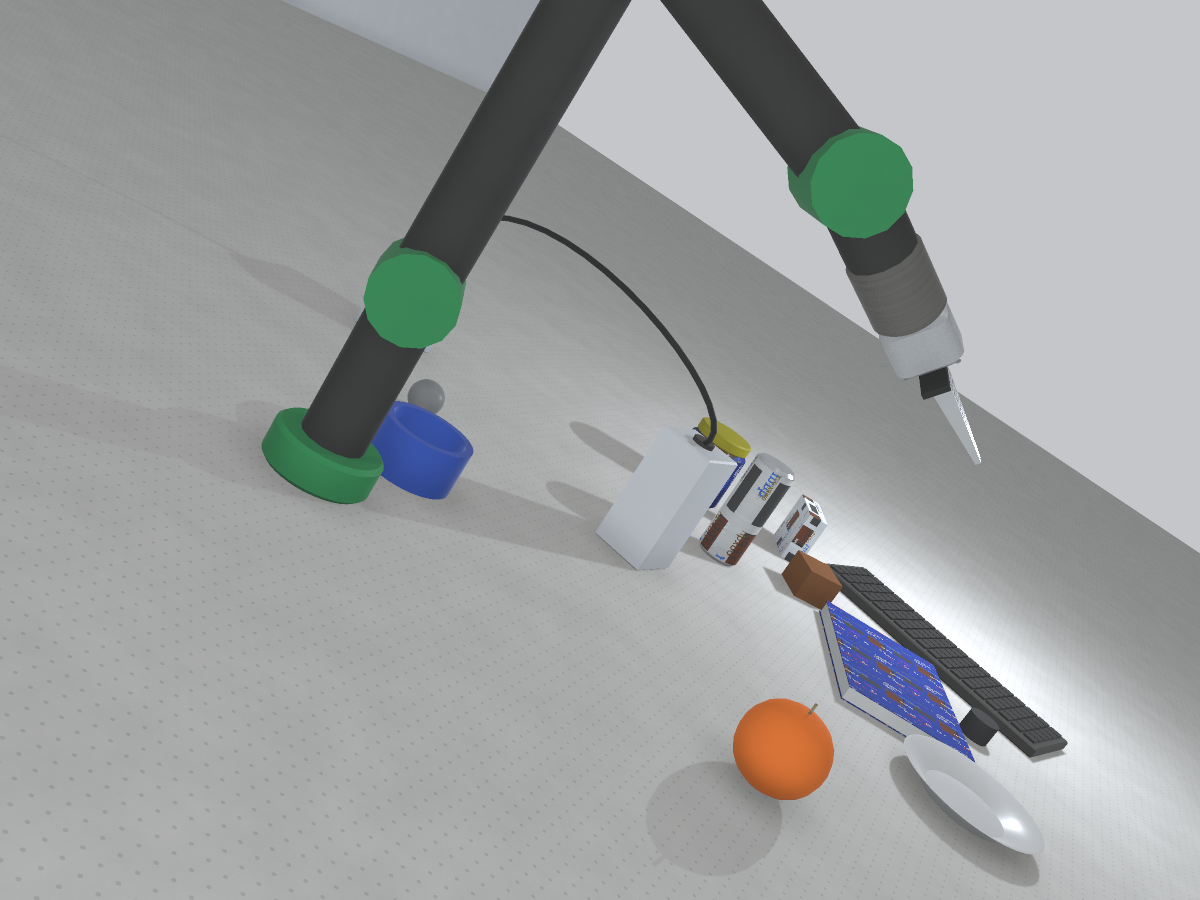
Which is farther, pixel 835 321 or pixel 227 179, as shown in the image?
pixel 835 321

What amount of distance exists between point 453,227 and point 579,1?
7.55 inches

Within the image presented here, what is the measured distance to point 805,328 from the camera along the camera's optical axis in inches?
167.96

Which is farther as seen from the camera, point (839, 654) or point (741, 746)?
point (839, 654)

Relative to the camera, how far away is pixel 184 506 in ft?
2.847

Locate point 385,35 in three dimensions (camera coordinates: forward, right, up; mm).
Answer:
(4635, -817, 1579)

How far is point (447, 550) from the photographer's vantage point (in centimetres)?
104.8

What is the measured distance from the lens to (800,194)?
919 mm

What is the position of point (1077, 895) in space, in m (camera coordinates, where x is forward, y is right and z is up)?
(1.160, 0.455, -0.425)

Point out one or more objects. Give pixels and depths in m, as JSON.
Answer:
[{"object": "can", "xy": [746, 509], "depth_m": 1.411}, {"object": "ball", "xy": [427, 395], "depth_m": 1.281}]

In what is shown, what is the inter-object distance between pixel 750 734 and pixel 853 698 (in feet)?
1.128

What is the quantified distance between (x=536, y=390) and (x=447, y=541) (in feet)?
1.983

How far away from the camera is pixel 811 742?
94.8 cm

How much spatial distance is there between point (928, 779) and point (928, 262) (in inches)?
21.08

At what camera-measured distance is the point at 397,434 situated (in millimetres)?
1099

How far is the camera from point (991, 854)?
113.1cm

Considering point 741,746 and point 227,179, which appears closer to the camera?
point 741,746

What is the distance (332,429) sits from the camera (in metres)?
0.994
